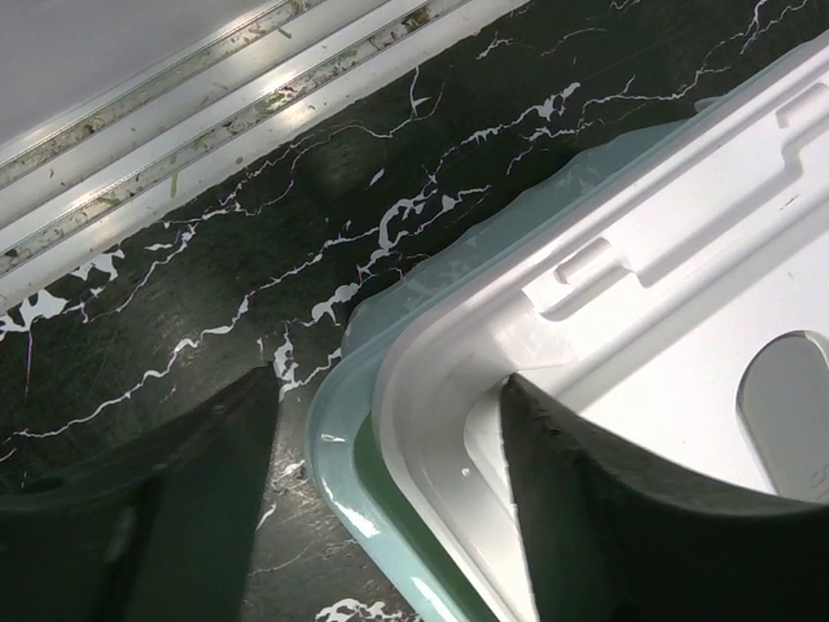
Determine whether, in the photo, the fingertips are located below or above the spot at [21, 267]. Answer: Below
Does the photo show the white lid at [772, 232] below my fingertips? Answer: No
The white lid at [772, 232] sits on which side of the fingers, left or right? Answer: Right
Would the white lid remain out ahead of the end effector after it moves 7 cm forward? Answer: No
